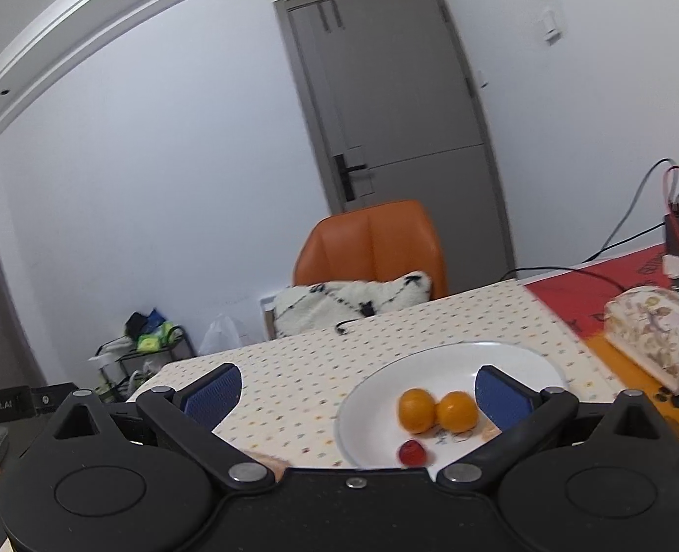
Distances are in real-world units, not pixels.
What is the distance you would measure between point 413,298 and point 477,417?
2.098 ft

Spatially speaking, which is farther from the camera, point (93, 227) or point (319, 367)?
point (93, 227)

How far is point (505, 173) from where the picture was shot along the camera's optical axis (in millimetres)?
1626

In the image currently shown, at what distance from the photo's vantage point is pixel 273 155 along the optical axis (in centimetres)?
178.4

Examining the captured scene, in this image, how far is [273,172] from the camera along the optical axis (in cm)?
180.4

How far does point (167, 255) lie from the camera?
6.349 ft

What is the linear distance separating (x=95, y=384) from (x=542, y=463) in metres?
2.937

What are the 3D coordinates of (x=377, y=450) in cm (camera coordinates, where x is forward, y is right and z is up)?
(30.2, 3.3, -15.7)

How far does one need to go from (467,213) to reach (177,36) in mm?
1927

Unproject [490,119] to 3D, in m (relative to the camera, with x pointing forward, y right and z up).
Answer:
(1.581, 0.738, 0.774)

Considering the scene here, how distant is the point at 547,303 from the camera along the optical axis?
1.598 feet

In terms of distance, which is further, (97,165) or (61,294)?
(61,294)

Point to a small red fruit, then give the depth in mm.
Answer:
(412, 452), 268 mm

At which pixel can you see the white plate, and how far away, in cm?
(380,397), 36.2 cm

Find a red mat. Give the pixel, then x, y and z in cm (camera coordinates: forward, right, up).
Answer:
(591, 294), at (45.9, 38.1, -2.8)

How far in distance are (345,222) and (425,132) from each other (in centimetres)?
87.8

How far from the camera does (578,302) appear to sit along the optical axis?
453 millimetres

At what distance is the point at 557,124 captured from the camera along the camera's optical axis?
3.339 ft

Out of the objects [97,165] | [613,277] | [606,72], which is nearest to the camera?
[613,277]

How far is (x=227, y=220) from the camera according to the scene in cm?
187.3

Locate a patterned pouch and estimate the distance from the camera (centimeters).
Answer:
(655, 338), 24.5 centimeters
